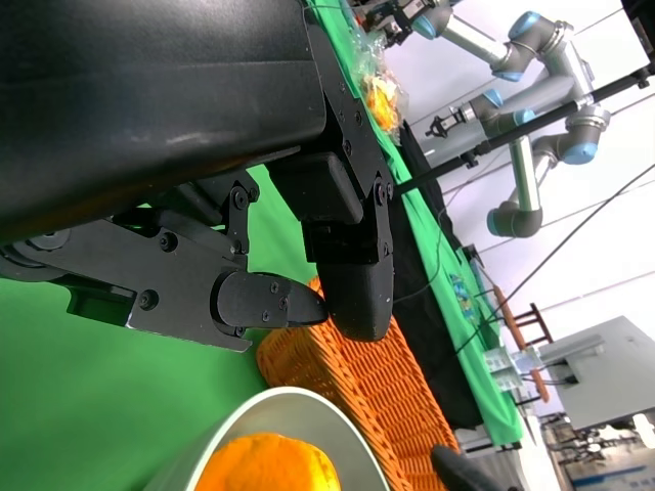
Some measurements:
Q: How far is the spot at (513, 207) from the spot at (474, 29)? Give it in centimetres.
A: 62.8 centimetres
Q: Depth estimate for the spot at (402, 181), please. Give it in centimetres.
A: 97.5 centimetres
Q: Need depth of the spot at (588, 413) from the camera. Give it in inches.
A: 46.0 inches
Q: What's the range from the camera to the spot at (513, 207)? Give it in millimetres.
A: 1444 millimetres
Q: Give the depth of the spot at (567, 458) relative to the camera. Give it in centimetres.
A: 449.8 centimetres
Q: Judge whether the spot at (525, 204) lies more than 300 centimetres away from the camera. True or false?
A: false
